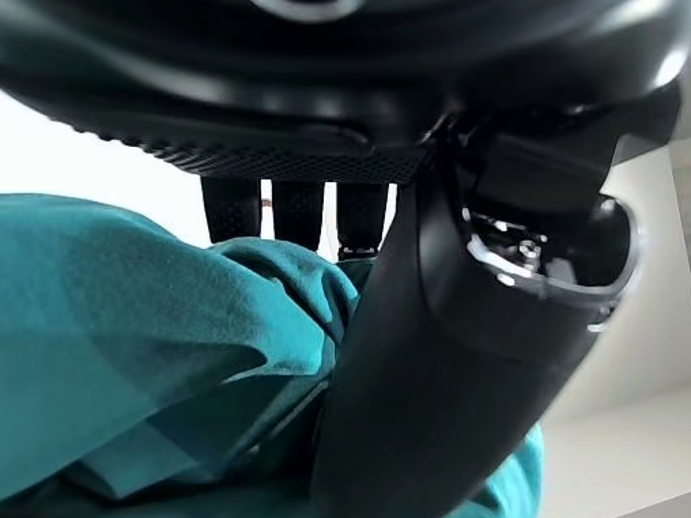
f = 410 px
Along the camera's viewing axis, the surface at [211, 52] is 0.050 m out.
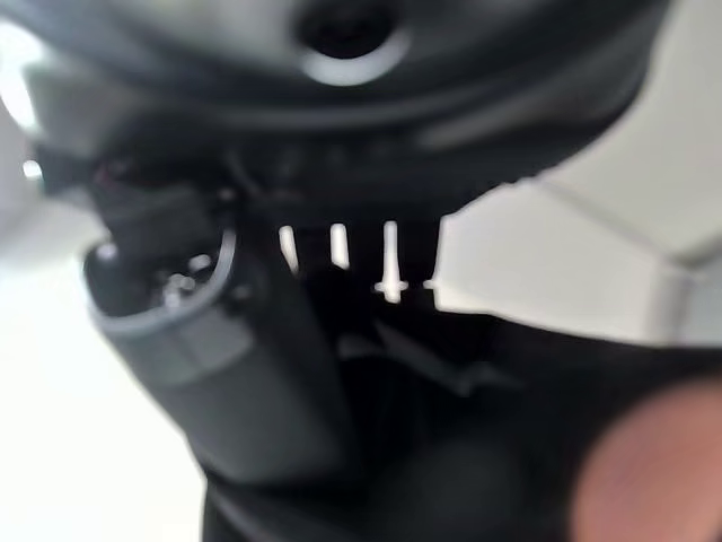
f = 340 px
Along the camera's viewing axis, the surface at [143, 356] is 0.068 m out.
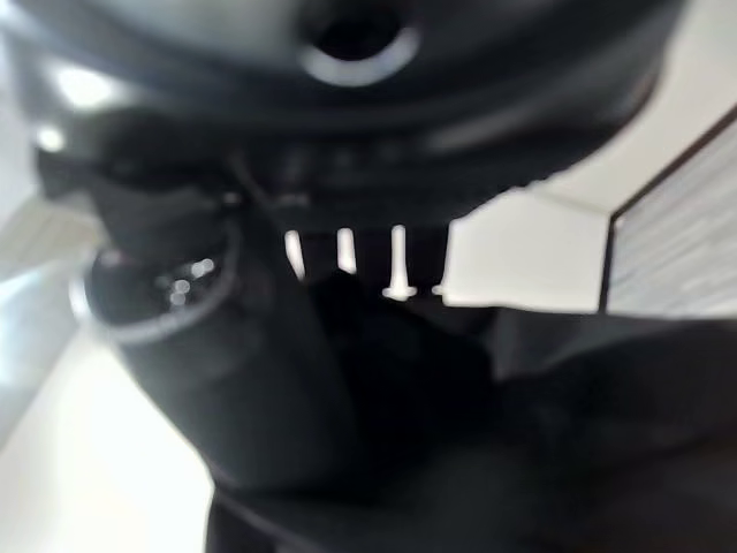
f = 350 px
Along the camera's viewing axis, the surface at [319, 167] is 0.060 m out.
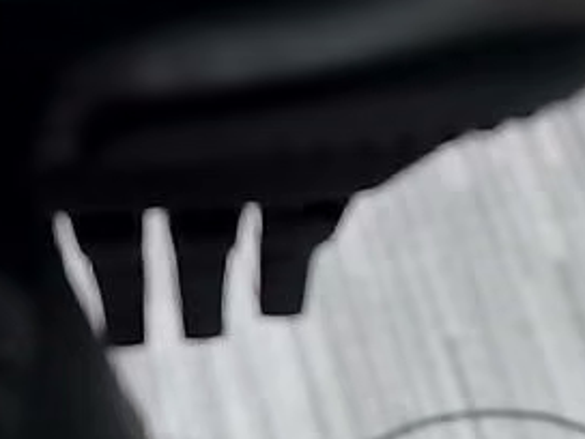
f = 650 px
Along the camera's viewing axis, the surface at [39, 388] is 0.077 m out.
